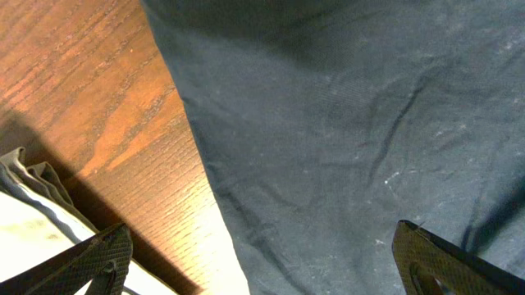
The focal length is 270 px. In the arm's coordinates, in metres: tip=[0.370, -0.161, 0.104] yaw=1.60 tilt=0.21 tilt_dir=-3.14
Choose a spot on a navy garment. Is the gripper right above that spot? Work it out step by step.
Navy garment: at (353, 97)
Going straight down, the gripper lands at: (260, 161)
Error right in the picture ≈ 0.058 m
Error up in the picture ≈ 0.049 m
Picture right, in the arm's axes = (cos(yaw), sin(yaw)) = (cos(1.60), sin(1.60)) = (-0.029, 1.000)
Picture up, in the arm's axes = (-sin(yaw), cos(yaw)) = (-1.000, -0.029)
Move = error right × picture right + error up × picture up = 0.058 × (-0.029, 1.000) + 0.049 × (-1.000, -0.029) = (-0.051, 0.057) m
Goal = tip + move = (0.370, -0.161) + (-0.051, 0.057) = (0.319, -0.104) m
Length of the move = √((-0.051)² + 0.057²) = 0.076 m
Lined up (within 0.02 m)? 0.076 ≥ 0.02, so no
